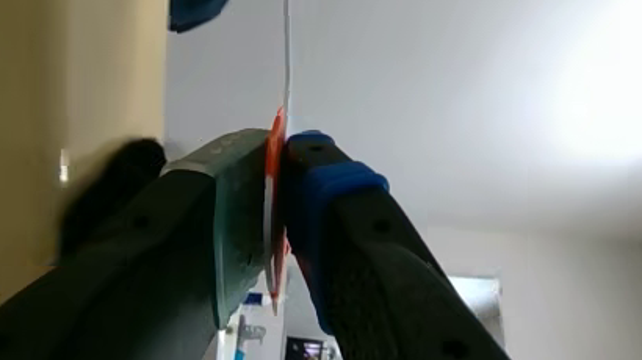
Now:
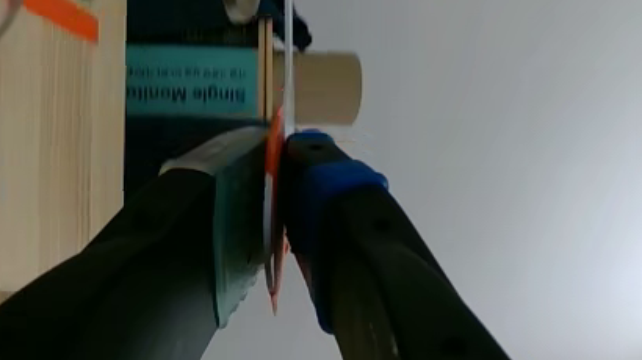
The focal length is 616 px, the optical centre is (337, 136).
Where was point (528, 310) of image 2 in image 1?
[494, 105]
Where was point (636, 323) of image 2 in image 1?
[592, 128]
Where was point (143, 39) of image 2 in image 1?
out of view
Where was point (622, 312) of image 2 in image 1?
[582, 116]
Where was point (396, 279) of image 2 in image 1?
on the gripper
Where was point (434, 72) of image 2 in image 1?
out of view
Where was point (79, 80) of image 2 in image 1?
out of view
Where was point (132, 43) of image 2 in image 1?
out of view
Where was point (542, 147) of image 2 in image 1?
out of view
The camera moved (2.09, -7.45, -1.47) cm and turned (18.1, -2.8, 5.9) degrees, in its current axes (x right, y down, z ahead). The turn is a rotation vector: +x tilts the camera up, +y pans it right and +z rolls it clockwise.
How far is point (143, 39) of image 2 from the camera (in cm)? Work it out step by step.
Match in image 1: out of view, so can't triangulate
Depth by eye ≈ 58.4 cm
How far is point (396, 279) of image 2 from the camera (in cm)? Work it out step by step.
Match in image 1: it moves with the camera, so can't triangulate
Depth by eye ≈ 7.7 cm
